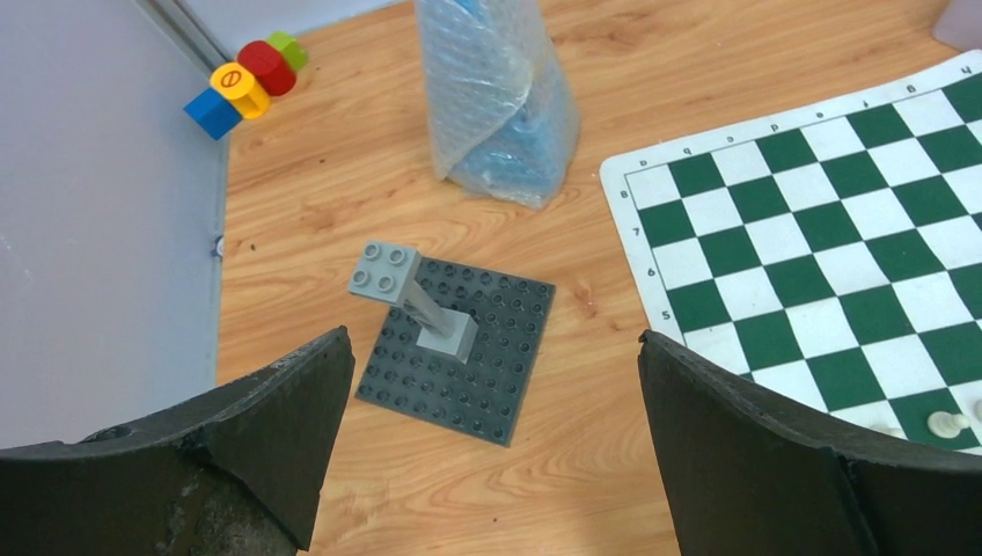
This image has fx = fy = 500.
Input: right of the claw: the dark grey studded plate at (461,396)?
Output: nope
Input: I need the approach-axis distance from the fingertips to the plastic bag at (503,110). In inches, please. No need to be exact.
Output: Roughly 10 inches ahead of the tips.
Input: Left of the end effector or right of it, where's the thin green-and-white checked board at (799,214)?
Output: Easy: right.
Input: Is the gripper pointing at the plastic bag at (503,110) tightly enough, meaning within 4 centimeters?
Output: nope
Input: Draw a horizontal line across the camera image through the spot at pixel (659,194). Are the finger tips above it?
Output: Nope.
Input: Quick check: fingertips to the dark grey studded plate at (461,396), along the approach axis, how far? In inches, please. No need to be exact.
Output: Looks like 3 inches.
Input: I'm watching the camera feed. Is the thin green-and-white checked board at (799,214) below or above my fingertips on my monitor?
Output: The thin green-and-white checked board at (799,214) appears above the fingertips in the photo.
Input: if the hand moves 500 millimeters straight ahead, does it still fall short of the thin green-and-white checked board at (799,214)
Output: nope
